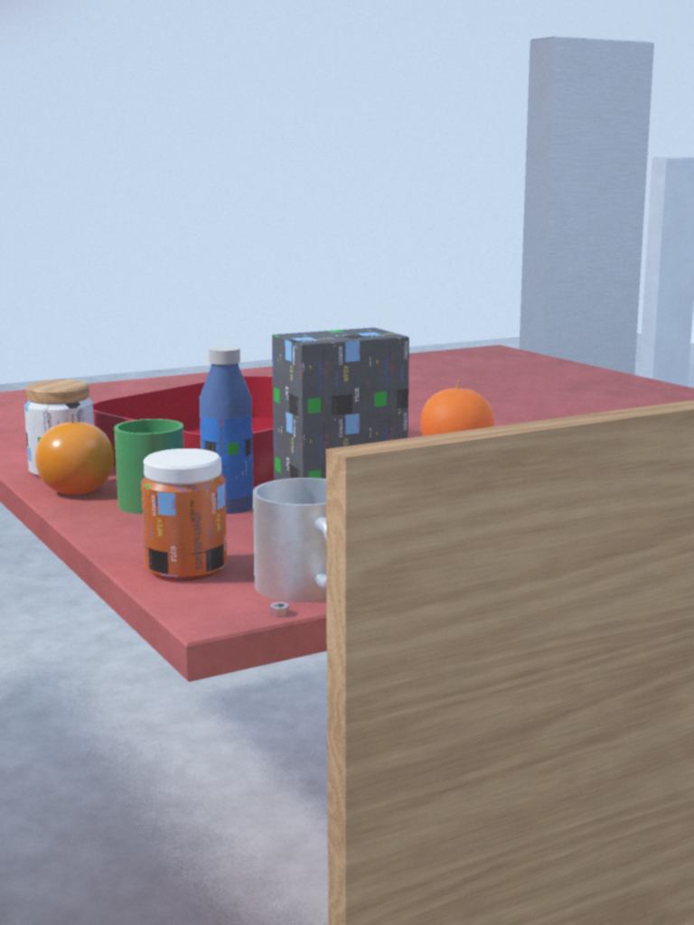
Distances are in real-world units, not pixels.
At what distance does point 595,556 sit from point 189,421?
89.0cm

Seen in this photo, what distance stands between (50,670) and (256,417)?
1146 millimetres

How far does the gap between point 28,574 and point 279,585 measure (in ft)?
7.378

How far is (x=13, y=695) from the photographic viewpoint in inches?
93.60

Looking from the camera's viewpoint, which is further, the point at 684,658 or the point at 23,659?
the point at 23,659

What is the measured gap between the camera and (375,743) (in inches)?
25.49

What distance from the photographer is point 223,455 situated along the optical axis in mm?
1151

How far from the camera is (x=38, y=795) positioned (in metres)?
2.007

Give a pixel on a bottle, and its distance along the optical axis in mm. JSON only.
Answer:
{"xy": [229, 425], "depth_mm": 1145}

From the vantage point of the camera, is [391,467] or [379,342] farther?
[379,342]

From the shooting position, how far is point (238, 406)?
1144 millimetres

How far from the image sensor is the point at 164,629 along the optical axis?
89.5 centimetres

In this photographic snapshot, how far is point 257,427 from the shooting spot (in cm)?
151.7

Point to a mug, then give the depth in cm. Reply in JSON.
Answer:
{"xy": [290, 539], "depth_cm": 92.6}

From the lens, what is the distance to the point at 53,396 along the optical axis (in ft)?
4.139

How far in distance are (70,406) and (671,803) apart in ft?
2.467

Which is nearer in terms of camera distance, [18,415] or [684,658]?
[684,658]

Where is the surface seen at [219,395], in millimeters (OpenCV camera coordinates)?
(-120, -63, 1140)

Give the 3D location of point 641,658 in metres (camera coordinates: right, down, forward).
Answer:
(0.178, 0.118, 0.735)
